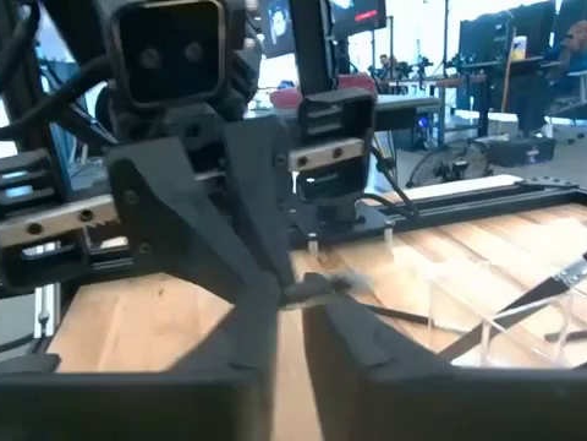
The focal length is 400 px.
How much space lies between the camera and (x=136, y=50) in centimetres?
15.5

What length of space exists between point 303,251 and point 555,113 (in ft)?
15.527

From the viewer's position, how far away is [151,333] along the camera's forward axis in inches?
14.82

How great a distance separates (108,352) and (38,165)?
0.259m

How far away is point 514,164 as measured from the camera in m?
3.816

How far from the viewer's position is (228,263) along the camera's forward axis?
4.79 inches

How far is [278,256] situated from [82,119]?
0.395 m

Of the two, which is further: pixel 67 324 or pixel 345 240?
pixel 345 240

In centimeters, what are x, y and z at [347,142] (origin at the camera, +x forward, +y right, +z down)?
(20.5, 2.7, -3.9)

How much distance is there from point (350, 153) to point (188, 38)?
0.094 m

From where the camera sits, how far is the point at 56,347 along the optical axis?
362 mm

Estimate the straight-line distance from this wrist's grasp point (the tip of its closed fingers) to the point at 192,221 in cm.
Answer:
4.4

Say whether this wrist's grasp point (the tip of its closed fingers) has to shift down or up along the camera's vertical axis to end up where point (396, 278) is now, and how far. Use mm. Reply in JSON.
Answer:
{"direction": "down", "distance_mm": 45}

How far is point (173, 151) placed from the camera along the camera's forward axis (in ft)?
0.487

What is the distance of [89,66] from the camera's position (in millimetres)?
194

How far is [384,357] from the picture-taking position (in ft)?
0.213

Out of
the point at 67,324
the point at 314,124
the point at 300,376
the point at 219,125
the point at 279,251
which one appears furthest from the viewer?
the point at 67,324

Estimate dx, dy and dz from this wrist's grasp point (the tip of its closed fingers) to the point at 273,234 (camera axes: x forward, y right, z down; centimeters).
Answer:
(2.2, -0.6, -1.5)

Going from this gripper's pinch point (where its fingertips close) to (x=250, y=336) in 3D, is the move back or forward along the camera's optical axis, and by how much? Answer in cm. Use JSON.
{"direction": "back", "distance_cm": 4.1}

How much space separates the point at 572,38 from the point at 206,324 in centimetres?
493.2

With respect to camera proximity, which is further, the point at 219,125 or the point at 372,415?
the point at 219,125

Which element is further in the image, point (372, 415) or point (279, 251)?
point (279, 251)

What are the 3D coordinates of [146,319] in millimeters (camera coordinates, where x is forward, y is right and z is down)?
(403, -155, 103)

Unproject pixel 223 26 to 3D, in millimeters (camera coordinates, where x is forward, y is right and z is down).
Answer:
(163, -30, -81)

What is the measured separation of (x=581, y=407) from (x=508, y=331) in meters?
0.361

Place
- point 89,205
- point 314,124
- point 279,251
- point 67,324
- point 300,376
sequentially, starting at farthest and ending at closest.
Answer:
point 67,324
point 300,376
point 314,124
point 89,205
point 279,251

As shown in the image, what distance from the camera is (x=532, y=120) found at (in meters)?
4.214
